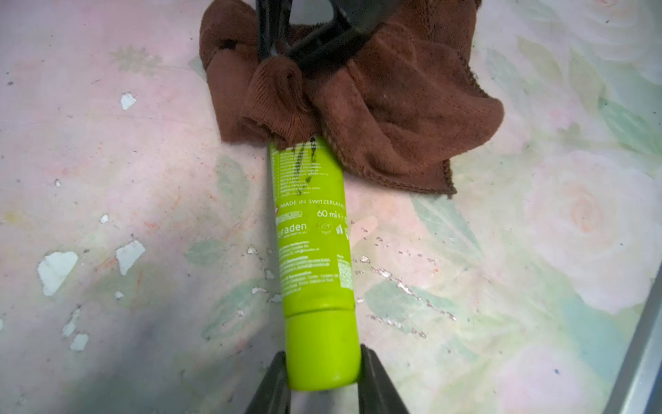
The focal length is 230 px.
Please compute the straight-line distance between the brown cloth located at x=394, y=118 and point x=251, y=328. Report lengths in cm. About 12.6 cm apart.
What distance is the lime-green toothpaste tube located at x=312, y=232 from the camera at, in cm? 9.6 cm.
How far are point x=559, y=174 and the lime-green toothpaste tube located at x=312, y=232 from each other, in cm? Looks like 16.3 cm.
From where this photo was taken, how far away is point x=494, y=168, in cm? 14.4 cm from the camera.
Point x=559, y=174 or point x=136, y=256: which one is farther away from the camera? I'd go with point x=559, y=174.
